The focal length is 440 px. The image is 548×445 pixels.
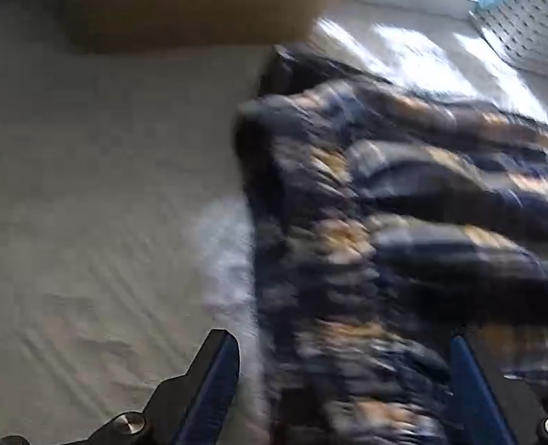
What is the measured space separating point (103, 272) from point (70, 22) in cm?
11.7

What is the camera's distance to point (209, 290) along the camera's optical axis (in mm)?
134

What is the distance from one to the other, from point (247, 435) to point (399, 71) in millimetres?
215

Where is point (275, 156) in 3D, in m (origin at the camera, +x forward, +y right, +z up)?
(0.130, 0.000, 0.020)

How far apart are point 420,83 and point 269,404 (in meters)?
0.204

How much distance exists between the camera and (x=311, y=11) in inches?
8.00

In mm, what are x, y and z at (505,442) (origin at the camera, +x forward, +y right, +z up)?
(66, 42, -42)

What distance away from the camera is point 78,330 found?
4.49 inches

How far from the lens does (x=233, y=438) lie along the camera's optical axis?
11.1 cm

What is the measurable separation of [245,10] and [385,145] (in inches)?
3.94

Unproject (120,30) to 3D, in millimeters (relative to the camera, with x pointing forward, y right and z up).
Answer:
(166, -68, 81)

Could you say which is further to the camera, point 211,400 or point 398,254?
point 398,254

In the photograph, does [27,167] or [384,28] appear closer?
[27,167]

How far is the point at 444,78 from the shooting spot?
255mm

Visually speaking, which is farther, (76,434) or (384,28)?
(384,28)

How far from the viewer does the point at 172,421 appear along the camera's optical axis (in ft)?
0.256

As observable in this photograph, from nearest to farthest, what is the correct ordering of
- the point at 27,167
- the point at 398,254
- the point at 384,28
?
the point at 398,254 < the point at 27,167 < the point at 384,28

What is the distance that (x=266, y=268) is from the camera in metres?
0.130

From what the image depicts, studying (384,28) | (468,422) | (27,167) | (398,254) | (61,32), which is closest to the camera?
(468,422)

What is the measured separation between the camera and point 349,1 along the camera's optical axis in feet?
0.893

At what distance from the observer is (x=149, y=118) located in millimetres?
165

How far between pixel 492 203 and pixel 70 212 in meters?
0.138

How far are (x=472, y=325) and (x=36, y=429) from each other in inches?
4.92
